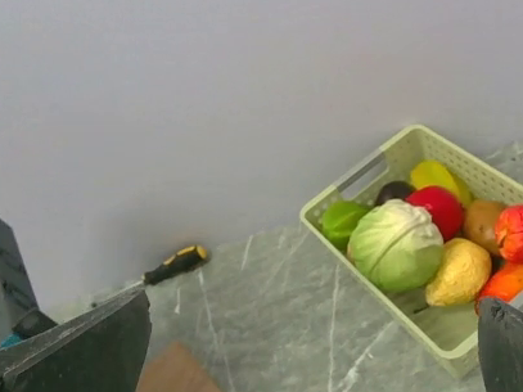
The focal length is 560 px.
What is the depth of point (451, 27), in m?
0.65
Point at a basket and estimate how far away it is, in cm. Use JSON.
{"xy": [442, 328], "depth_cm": 65.2}
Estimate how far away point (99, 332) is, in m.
0.12
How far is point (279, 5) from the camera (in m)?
0.60
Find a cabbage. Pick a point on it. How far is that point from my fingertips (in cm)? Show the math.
Where the fingertips would meet: pixel (308, 306), depth ~ 14.9 cm
Cabbage: pixel (393, 251), depth ~ 58.5 cm
Forward = object depth - fingertip depth = 58.5 - 14.9 = 43.6 cm
Right of the fingertips ~ 7.3 cm
Down from the fingertips ~ -0.3 cm
Total distance = sqrt(forward**2 + right**2 + down**2) = sqrt(43.6**2 + 7.3**2 + (-0.3)**2) = 44.2 cm
